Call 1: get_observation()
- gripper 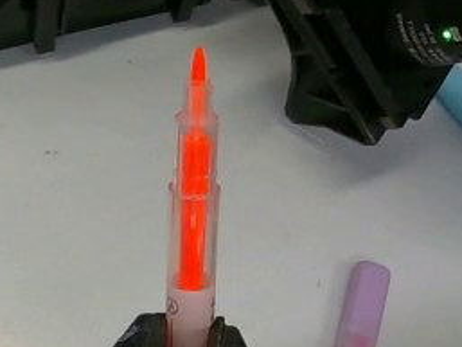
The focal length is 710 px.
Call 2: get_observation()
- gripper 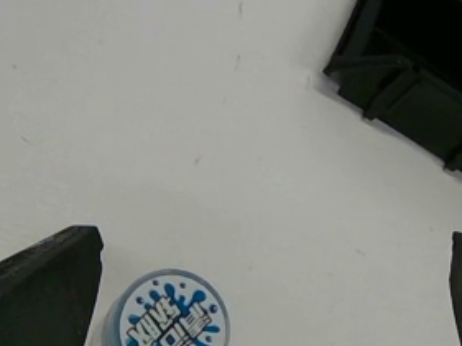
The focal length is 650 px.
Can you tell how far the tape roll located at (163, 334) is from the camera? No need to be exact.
34 centimetres
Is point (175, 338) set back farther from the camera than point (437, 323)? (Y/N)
N
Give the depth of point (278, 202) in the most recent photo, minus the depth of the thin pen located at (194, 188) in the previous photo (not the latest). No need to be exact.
35 centimetres
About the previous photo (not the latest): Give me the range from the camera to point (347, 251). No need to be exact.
44 centimetres
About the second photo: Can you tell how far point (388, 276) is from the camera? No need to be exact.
49 centimetres
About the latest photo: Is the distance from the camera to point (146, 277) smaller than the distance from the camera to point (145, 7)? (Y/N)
Y
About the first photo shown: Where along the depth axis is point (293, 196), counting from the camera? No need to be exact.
44 centimetres
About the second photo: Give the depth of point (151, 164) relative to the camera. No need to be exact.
46 centimetres
